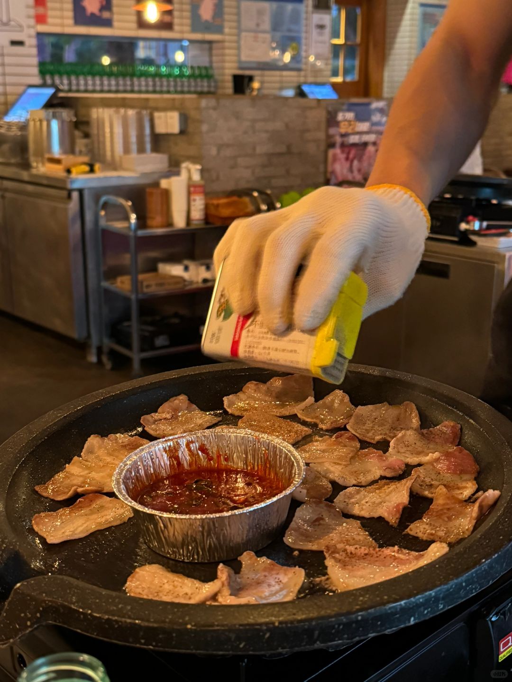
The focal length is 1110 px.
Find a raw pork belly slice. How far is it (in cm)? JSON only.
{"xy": [373, 562], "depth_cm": 63.8}
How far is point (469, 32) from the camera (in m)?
0.82
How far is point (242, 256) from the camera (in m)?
0.70
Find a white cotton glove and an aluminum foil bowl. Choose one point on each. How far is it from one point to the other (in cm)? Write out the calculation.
White cotton glove: at (324, 250), depth ≈ 67.1 cm
Aluminum foil bowl: at (211, 525), depth ≈ 64.8 cm
Gap in the image plane ≈ 17.6 cm
Depth gap = 67.1 − 64.8 = 2.3 cm
Distance = √(gap in the image plane² + depth gap²) = √(17.6² + 2.3²) = 17.7 cm
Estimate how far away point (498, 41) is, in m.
0.82
